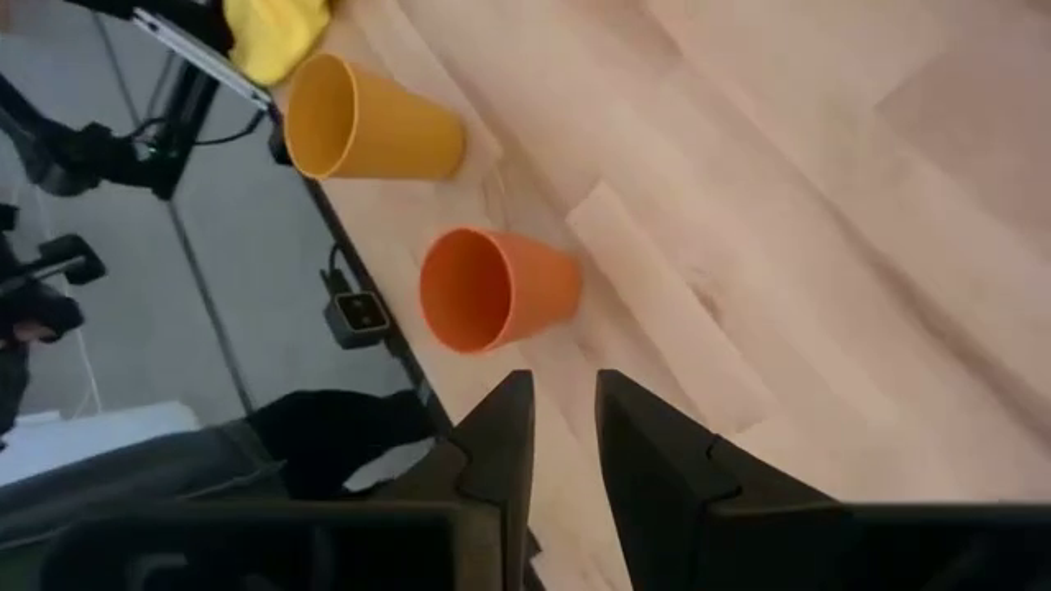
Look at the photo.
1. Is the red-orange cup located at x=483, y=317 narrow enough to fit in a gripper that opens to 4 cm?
no
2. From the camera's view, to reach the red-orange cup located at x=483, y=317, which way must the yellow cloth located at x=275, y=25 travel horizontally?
right
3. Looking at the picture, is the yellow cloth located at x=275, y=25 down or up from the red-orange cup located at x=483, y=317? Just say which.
up
